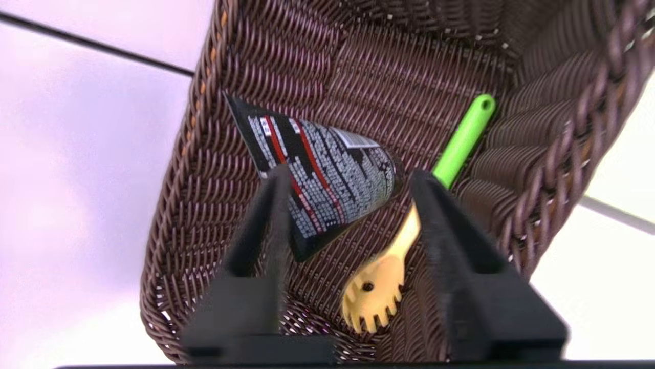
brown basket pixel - x=215, y=154
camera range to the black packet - 0.154 m
